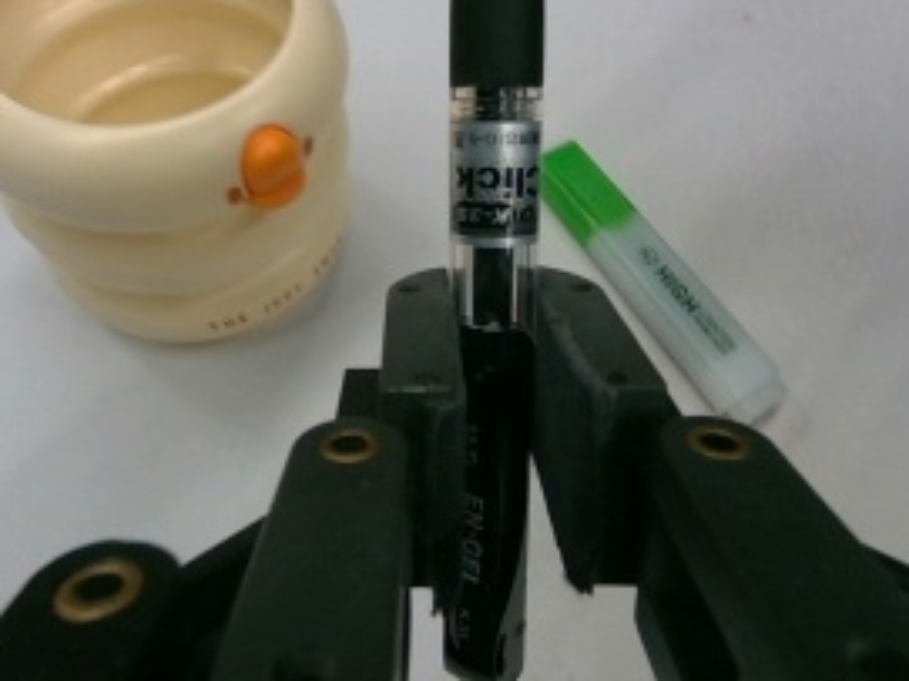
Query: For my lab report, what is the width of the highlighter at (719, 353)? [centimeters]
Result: 2.4 centimeters
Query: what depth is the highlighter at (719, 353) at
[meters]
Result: 0.240 meters
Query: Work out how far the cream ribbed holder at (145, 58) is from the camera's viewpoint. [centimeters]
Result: 22.2 centimeters
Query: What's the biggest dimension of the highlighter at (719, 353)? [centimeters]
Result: 12.0 centimeters
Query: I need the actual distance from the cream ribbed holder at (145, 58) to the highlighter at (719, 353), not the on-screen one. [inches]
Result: 8.1 inches
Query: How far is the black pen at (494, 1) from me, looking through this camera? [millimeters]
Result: 89 millimeters
